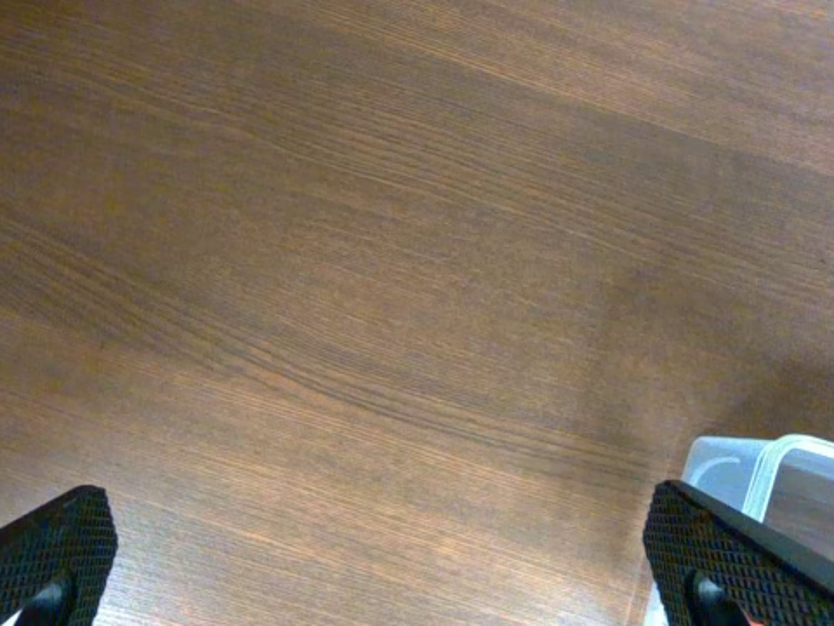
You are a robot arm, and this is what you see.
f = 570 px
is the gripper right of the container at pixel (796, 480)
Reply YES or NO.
NO
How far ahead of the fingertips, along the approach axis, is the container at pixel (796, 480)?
236 mm
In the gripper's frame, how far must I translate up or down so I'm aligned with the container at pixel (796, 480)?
down: 210 mm
